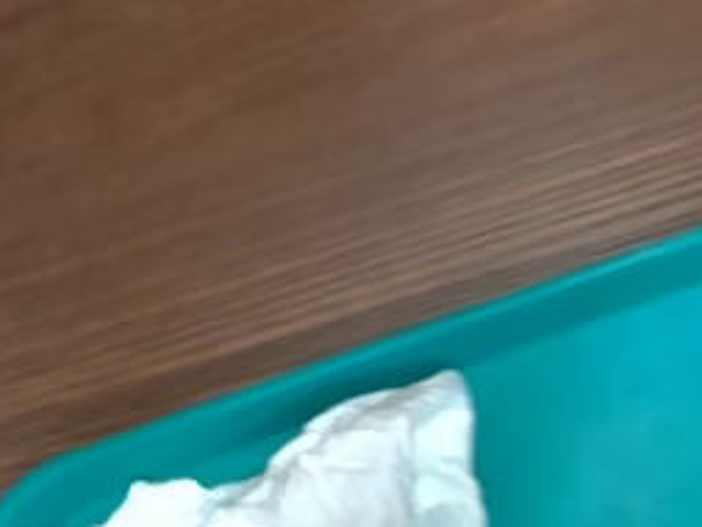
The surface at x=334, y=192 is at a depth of 0.304 m.
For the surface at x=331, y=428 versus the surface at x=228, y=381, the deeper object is the surface at x=228, y=381.
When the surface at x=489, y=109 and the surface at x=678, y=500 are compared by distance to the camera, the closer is the surface at x=678, y=500.
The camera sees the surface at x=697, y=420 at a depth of 0.259 m.
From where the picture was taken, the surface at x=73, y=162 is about 0.324 m away.
